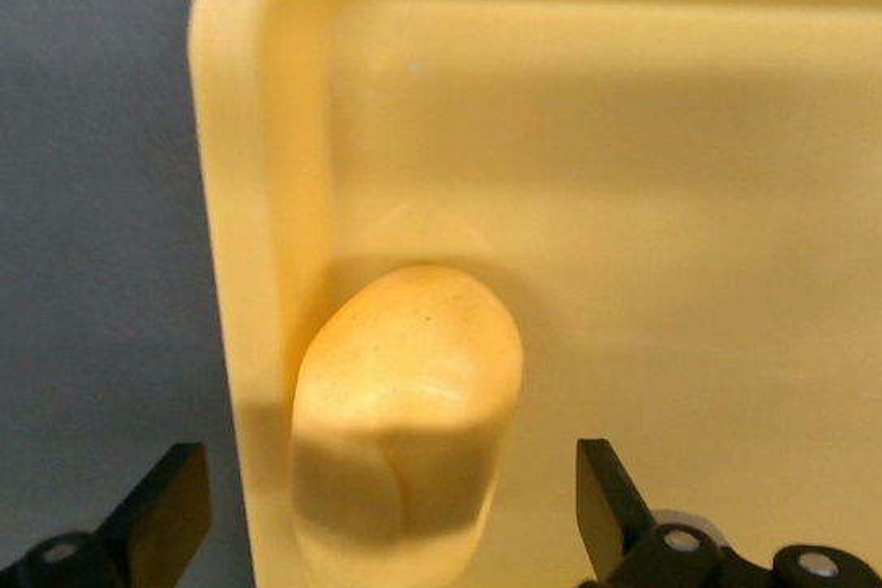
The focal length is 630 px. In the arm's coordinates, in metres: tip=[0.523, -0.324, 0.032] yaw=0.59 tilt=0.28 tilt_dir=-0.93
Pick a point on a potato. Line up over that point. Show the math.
Potato: pixel (405, 450)
Where the gripper would land: (394, 482)
Error right in the picture ≈ 0.004 m
Error up in the picture ≈ 0.018 m
Picture right, in the arm's axes = (cos(yaw), sin(yaw)) = (cos(0.59), sin(0.59)) = (0.831, 0.556)
Picture up, in the arm's axes = (-sin(yaw), cos(yaw)) = (-0.556, 0.831)
Move = error right * picture right + error up * picture up = 0.004 * (0.831, 0.556) + 0.018 * (-0.556, 0.831) = (-0.007, 0.017) m
Target = tip + move = (0.523, -0.324) + (-0.007, 0.017) = (0.516, -0.307) m
Length of the move = sqrt((-0.007)^2 + 0.017^2) = 0.018 m
Lined up already (within 0.02 m)? 0.018 < 0.02, so yes
